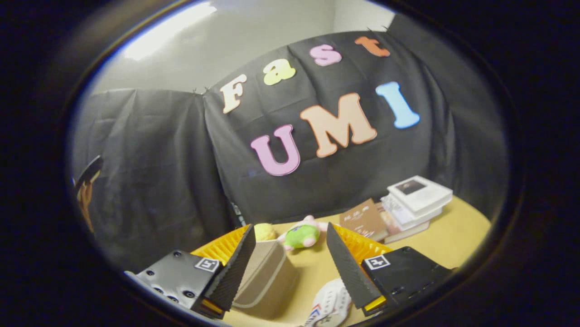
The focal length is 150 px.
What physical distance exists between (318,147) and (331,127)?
0.158 m

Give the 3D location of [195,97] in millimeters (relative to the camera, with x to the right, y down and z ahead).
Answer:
(-934, -780, 1016)

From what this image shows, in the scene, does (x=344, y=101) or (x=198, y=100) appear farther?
(x=198, y=100)

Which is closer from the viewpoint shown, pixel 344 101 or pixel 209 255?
pixel 209 255

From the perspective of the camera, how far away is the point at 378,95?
0.671m

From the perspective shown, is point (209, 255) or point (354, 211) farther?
point (354, 211)

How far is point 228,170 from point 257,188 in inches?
11.56

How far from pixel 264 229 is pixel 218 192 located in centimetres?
59.1

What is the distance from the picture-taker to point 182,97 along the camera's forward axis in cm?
87.5

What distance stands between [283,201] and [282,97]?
816mm

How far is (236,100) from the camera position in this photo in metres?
1.015

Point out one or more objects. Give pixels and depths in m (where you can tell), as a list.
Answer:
- white shoe (331, 302)
- tan table (452, 240)
- beige storage box (267, 277): 0.244 m
- brown book (363, 219): 0.500 m
- yellow ball (264, 231): 0.621 m

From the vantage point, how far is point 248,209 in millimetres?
1089

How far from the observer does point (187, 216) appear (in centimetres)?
69.0

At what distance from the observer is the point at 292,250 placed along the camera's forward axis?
498mm

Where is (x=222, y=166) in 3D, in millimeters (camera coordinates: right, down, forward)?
(-561, -22, 1083)

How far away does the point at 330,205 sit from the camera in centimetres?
92.9

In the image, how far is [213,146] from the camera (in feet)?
3.642
